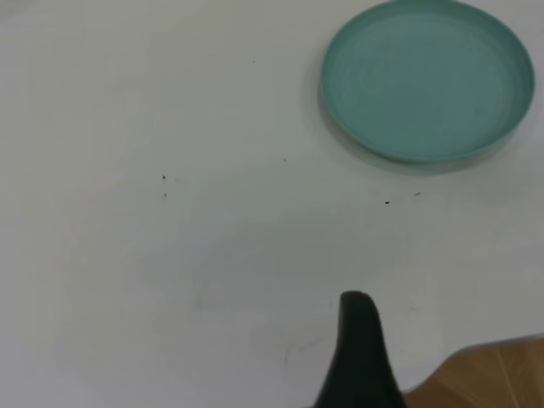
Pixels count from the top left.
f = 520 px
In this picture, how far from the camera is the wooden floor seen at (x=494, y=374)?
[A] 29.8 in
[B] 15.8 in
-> [B] 15.8 in
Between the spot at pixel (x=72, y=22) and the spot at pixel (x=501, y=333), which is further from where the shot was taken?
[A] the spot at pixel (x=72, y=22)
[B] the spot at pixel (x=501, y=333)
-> [A] the spot at pixel (x=72, y=22)
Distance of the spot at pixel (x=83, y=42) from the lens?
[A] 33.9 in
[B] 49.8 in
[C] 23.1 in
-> [C] 23.1 in
